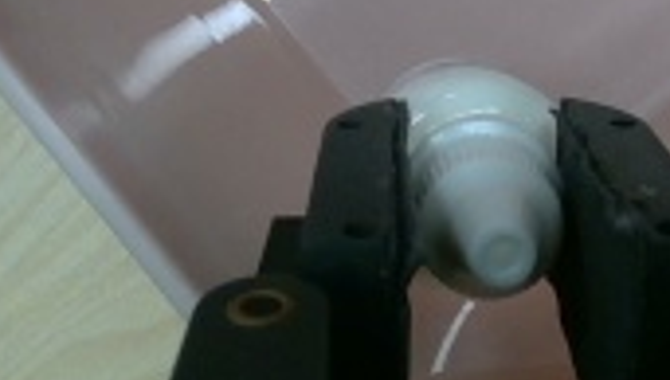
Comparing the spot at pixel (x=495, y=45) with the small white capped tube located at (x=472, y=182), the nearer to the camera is the small white capped tube located at (x=472, y=182).
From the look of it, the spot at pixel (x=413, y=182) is 0.095 meters from the camera.
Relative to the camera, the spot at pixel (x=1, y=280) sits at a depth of 0.238 meters.
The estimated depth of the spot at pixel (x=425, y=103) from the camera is 0.099 meters.
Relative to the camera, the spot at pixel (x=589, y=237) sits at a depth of 0.084 meters.
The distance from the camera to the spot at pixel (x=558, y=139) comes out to 0.096 meters.
